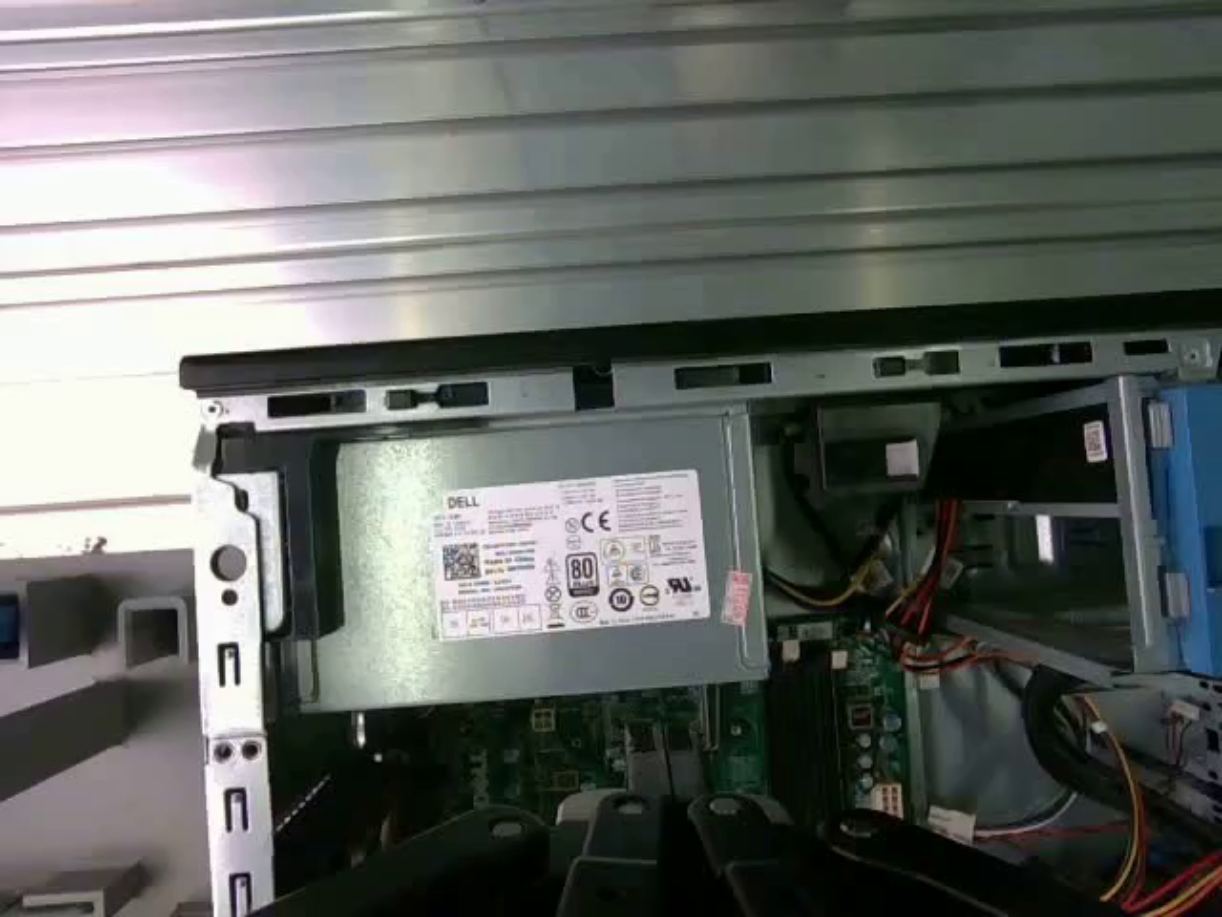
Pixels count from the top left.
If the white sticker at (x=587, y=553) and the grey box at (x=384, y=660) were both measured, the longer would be the grey box.
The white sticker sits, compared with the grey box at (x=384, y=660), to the right in the photo.
